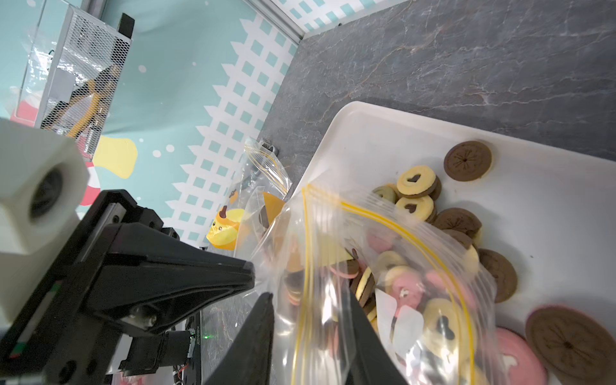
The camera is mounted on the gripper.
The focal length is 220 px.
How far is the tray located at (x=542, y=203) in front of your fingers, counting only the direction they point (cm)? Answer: Approximately 5.4 centimetres.
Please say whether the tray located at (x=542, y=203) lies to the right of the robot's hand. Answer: yes
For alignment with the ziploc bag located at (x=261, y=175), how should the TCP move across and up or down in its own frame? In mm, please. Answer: The sideways and vertical offset from the gripper's axis to the ziploc bag located at (x=261, y=175) is 84 millimetres to the left and 86 millimetres down.
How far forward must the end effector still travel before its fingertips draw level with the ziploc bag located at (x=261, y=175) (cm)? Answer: Around 32.9 centimetres to go.
